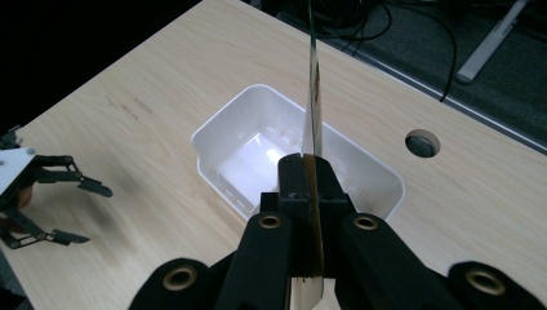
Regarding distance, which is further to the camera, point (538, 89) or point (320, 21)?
point (320, 21)

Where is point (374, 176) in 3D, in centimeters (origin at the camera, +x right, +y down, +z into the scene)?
(12.1, 2.5, 33.3)

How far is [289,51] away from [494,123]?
111.6cm

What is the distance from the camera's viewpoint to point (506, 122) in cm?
117.6

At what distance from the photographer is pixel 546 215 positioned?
0.352 meters

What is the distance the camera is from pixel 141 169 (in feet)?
1.441

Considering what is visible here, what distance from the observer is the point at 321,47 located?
0.525 m

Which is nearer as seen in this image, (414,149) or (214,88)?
(414,149)

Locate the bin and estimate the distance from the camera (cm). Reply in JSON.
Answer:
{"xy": [232, 187], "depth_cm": 40.8}

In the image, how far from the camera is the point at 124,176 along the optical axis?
43.8cm

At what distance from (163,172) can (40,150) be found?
23.5cm

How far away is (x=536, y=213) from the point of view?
0.354 m

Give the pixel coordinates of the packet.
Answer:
(312,97)

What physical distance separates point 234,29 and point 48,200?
0.447m

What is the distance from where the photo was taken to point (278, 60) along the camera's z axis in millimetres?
521

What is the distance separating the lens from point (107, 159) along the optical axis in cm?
45.5

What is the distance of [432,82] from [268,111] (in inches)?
47.24

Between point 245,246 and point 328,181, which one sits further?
point 328,181

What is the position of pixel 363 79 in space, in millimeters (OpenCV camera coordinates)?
(155, -130, 481)
